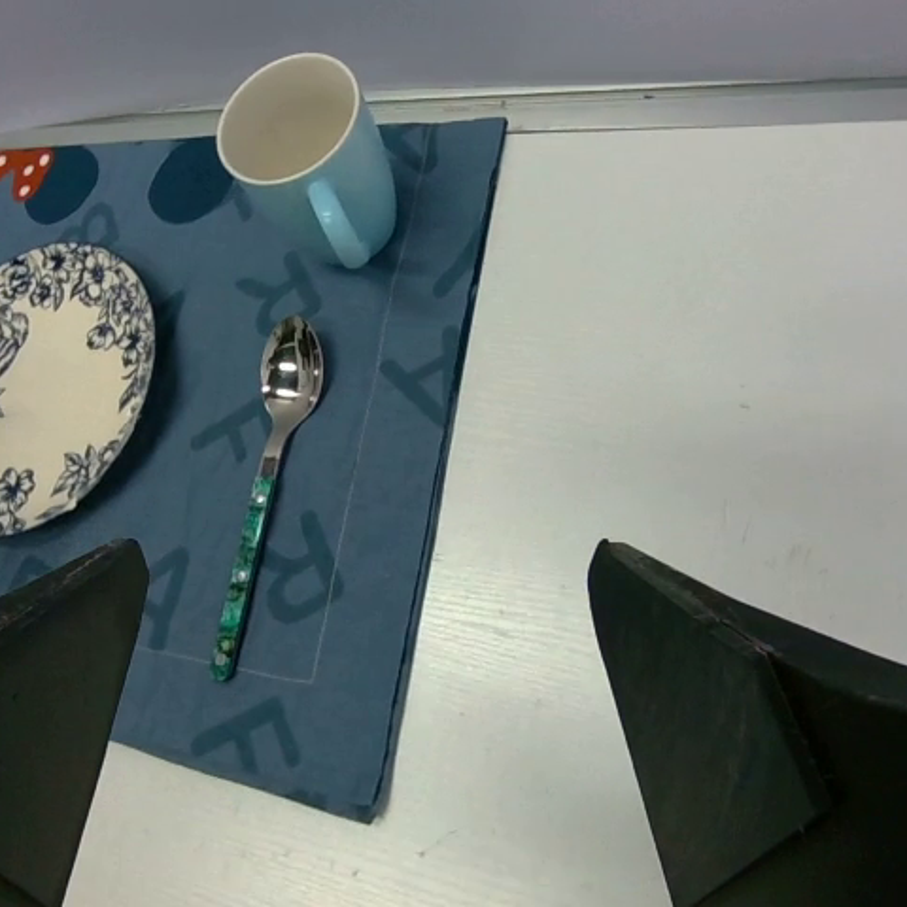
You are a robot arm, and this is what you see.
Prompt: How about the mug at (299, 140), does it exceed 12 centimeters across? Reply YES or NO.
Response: NO

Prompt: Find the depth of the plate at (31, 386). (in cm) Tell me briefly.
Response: Looks like 52.2 centimeters.

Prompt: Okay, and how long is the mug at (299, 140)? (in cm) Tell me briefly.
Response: 11.7 centimeters end to end.

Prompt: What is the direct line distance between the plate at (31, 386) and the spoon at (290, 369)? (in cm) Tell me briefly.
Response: ~21.0 centimeters

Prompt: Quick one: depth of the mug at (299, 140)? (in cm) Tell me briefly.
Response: Close to 42.2 centimeters.

